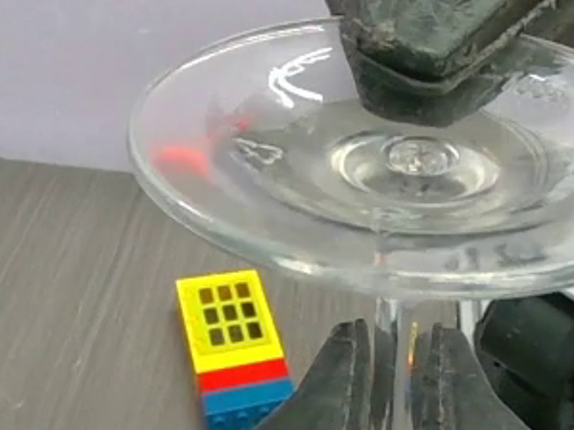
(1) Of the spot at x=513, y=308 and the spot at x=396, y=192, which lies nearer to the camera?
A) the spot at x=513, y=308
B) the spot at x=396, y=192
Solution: B)
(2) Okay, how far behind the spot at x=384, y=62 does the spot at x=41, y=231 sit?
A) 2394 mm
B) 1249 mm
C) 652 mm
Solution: C)
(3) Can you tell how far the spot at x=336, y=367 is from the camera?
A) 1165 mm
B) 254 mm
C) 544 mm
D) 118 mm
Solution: D)
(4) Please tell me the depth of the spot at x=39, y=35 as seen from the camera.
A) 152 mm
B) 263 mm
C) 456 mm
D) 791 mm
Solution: D)
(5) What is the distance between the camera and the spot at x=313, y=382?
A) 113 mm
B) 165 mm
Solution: A)
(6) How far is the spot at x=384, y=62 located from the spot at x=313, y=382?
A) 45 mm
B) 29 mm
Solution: A)
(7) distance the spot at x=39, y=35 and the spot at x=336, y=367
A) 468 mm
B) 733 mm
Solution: B)
